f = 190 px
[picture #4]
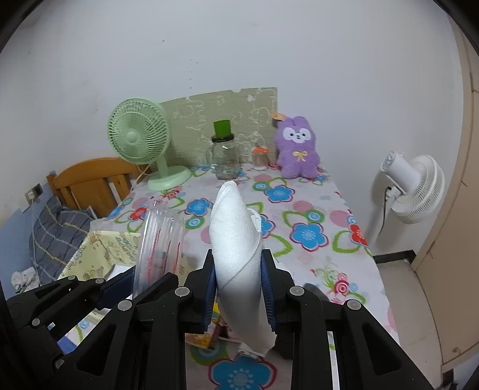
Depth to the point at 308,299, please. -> 6.8 cm
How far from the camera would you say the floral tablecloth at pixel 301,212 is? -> 43.2 cm
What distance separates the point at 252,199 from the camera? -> 50.2 cm
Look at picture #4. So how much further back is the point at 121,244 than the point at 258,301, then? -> 18.2 cm
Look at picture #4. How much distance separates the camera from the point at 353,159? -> 66.7 cm
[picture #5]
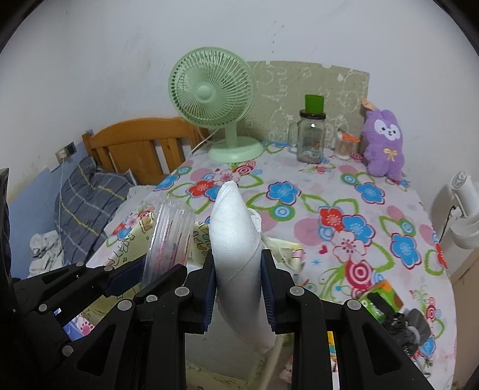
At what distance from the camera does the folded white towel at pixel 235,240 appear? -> 10.0 cm
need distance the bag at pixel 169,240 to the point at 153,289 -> 4.2 cm
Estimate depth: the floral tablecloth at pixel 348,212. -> 33.4 cm
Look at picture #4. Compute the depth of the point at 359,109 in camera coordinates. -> 56.1 cm
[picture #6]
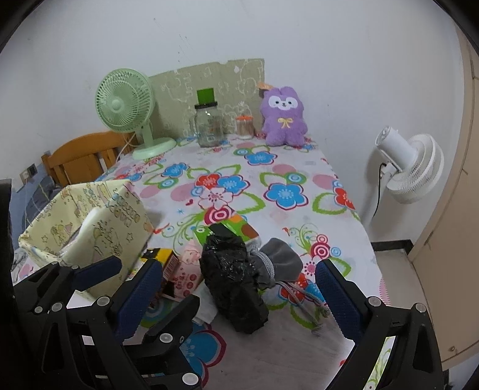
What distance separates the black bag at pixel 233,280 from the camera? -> 15.4 cm
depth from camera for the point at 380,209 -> 80.5 cm
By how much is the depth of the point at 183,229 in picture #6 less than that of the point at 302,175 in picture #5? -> 16.9 cm
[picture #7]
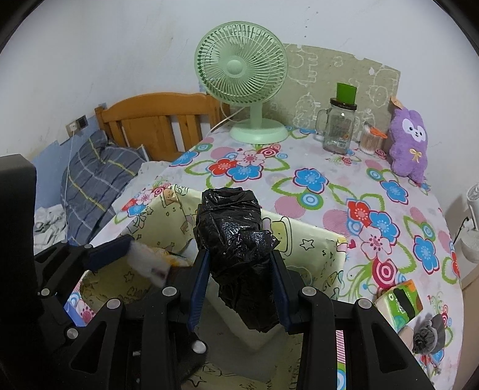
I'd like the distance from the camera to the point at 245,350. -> 14.6 cm
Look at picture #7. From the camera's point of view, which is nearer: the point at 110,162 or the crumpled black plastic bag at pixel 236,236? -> the crumpled black plastic bag at pixel 236,236
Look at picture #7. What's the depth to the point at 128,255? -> 15.1 cm
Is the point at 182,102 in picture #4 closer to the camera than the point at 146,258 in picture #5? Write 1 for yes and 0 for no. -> 0
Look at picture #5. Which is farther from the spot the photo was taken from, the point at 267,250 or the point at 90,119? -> the point at 90,119
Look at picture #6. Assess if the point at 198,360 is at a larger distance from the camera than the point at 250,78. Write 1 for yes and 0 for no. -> 0
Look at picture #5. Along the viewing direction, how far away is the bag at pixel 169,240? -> 13.2 cm
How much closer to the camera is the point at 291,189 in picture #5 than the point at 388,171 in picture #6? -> 10.5 cm
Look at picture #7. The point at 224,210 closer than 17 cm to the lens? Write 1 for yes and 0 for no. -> 1
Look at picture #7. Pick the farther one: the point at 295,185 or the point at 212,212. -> the point at 295,185
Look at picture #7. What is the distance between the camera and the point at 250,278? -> 10.3 cm
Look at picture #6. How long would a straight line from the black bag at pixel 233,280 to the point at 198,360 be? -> 9.3 cm
